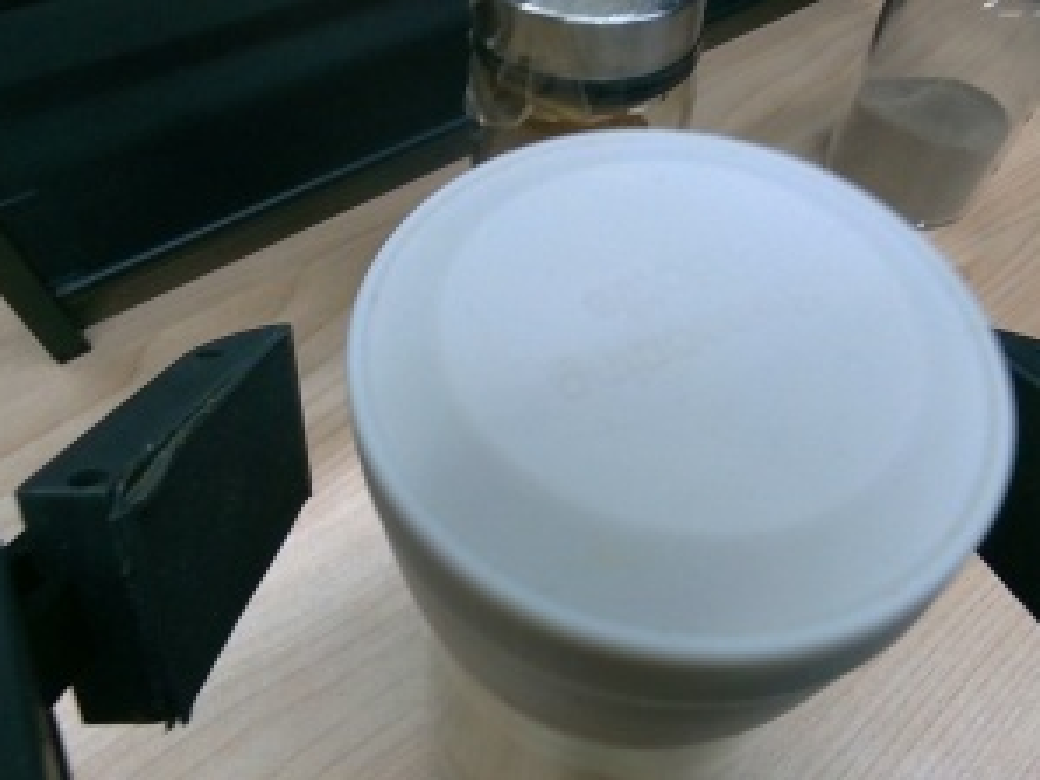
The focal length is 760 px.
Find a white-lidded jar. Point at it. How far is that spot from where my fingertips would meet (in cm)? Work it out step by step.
Where the fingertips would meet: pixel (625, 374), depth ≈ 11.2 cm
White-lidded jar: pixel (681, 449), depth ≈ 5.7 cm
Ahead = object depth − fingertip depth = 5.7 − 11.2 = -5.5 cm
Right of the fingertips ≈ -0.1 cm
Down from the fingertips ≈ 0.5 cm
Straight-line distance = √(ahead² + right² + down²) = √((-5.5)² + (-0.1)² + 0.5²) = 5.5 cm
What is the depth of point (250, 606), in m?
0.183
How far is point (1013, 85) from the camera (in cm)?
23.6
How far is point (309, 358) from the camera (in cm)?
23.0
